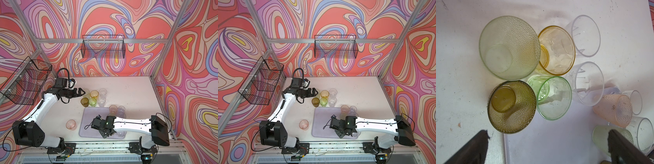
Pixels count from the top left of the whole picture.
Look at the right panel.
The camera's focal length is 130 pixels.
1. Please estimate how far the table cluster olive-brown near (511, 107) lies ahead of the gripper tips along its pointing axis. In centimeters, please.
13.7 cm
